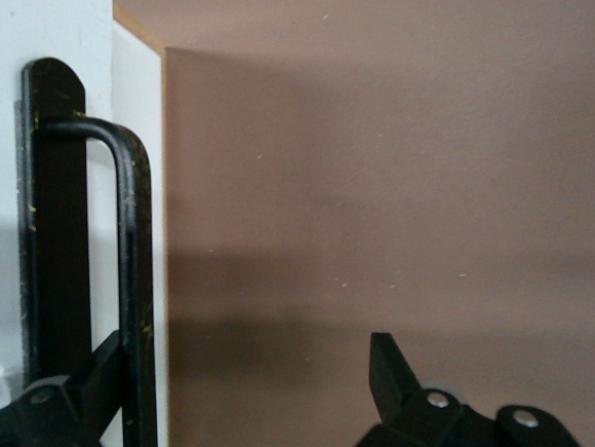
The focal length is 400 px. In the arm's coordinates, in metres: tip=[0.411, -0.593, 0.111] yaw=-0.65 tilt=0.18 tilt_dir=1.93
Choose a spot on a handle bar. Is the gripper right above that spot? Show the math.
Handle bar: at (132, 262)
Going straight down, the gripper lands at: (291, 292)
Offset right in the image ≈ -0.028 m
Offset up in the image ≈ 0.045 m
Image right, in the arm's axes = (cos(yaw), sin(yaw)) = (cos(-0.65), sin(-0.65)) = (0.796, -0.605)
Image up, in the arm's axes = (-sin(yaw), cos(yaw)) = (0.605, 0.796)
Move = offset right × image right + offset up × image up = -0.028 × (0.796, -0.605) + 0.045 × (0.605, 0.796) = (0.005, 0.053) m
New position = tip + move = (0.411, -0.593) + (0.005, 0.053) = (0.416, -0.540) m
Length of the move = √(0.005² + 0.053²) = 0.053 m
Lined up (within 0.02 m)? 0.053 ≥ 0.02, so no
